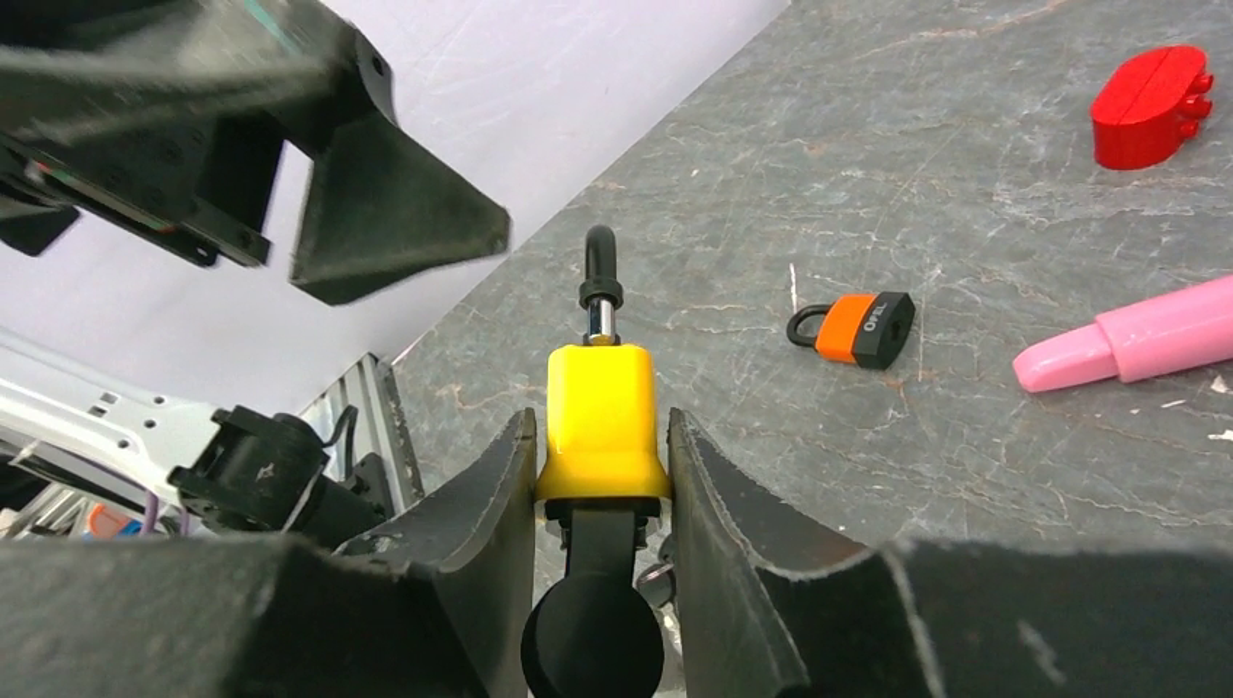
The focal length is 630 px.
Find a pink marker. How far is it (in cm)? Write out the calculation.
Pixel: (1166, 335)
Endpoints: (1119, 308), (1139, 379)
Size in the image = √((1139 − 1119)² + (379 − 308)²) = 74 px
True size ≈ 3.1 cm
Depth = focal length × true size ÷ size in the image = 630 × 3.1 ÷ 74 = 26.4 cm
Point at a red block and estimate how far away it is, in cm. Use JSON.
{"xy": [1149, 105], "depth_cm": 32.6}
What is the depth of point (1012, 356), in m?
0.316
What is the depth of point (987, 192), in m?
0.391
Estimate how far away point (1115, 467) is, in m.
0.261
